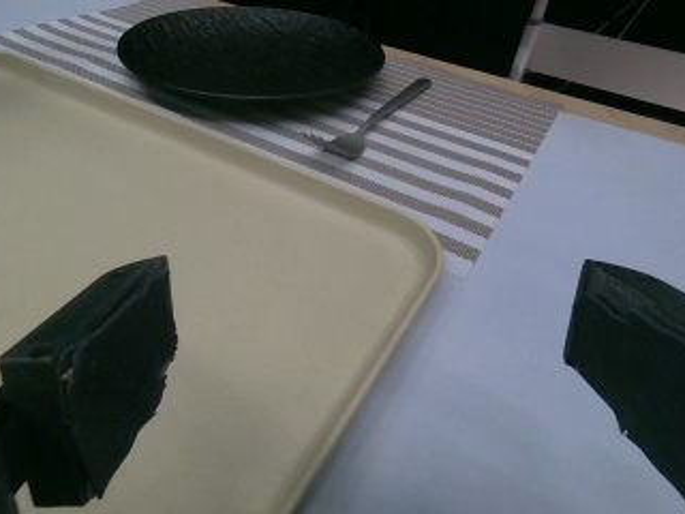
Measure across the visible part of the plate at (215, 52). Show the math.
Actual span: about 20.2 cm
Edge pixels: (118, 53), (382, 53)
Apparent span = 382 - 118 = 264 px
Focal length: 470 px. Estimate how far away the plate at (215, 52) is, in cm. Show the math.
Depth = focal length * actual span / apparent span = 470 * 20.2 / 264 = 36.0 cm
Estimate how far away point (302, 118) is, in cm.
33.0
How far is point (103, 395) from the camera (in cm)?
6.6
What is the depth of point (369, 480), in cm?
14.9
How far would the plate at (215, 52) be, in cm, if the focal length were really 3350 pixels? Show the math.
Depth = focal length * actual span / apparent span = 3350 * 20.2 / 264 = 256.3 cm
